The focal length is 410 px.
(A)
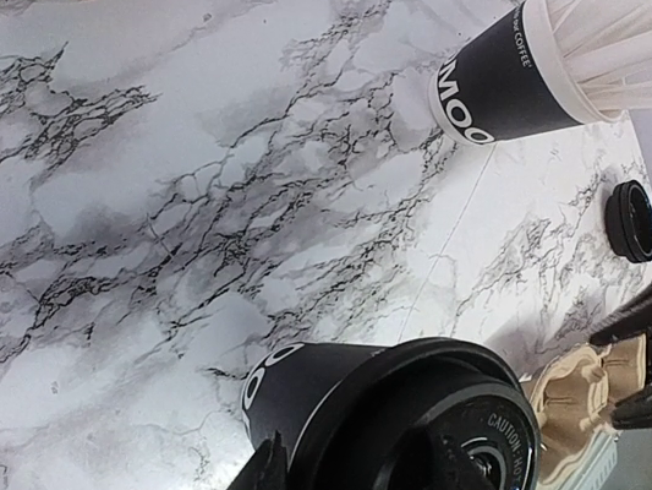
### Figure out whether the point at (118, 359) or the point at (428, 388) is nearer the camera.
The point at (428, 388).

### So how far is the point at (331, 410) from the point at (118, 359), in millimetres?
~121 millimetres.

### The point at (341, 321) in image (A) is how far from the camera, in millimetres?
~219 millimetres.

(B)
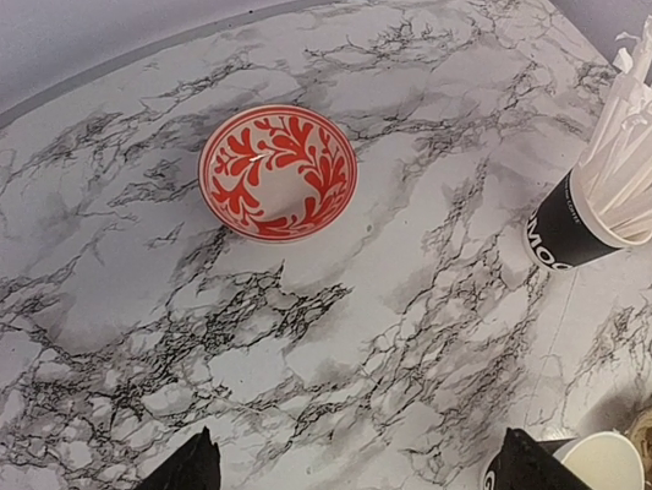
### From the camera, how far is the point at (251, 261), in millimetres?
~325 millimetres.

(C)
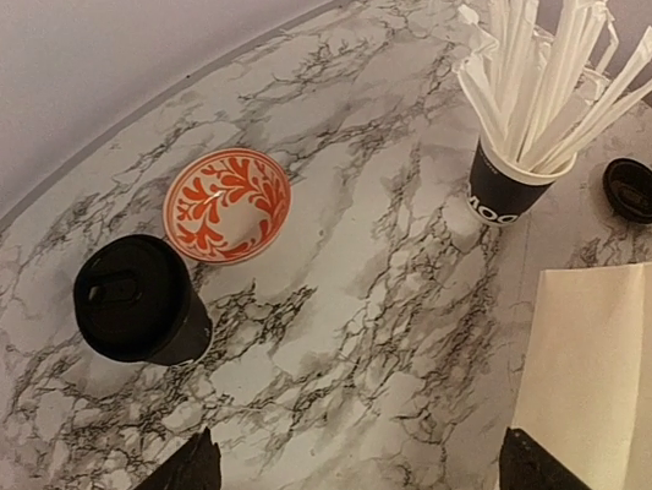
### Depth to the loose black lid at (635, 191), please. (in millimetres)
~401 millimetres.

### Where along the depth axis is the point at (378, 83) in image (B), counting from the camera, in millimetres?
~410 millimetres.

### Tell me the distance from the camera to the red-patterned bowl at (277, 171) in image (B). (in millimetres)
~339 millimetres.

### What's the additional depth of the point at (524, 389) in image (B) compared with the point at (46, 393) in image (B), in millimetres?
~44 millimetres.

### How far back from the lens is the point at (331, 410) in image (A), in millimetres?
~95 millimetres.

